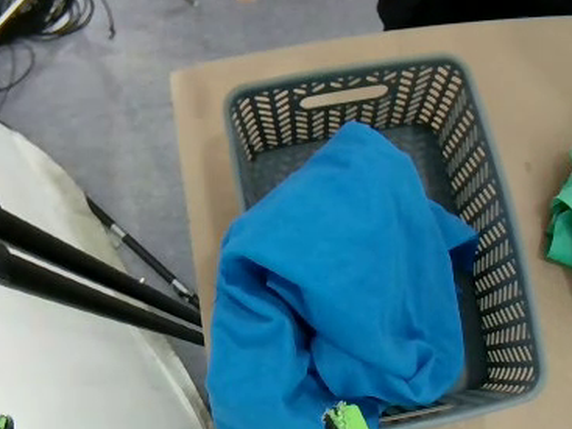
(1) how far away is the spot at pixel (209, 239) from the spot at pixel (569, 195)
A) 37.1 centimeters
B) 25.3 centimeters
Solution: A
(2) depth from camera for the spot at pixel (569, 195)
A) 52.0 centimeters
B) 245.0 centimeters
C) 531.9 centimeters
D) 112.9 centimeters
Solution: A
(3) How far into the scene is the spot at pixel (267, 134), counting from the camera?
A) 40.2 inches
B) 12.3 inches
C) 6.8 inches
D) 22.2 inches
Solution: D
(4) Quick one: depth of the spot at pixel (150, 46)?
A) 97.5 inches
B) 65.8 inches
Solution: B
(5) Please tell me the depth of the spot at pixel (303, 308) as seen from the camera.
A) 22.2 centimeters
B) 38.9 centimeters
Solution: B
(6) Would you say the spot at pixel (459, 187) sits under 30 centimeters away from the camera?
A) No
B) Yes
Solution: A
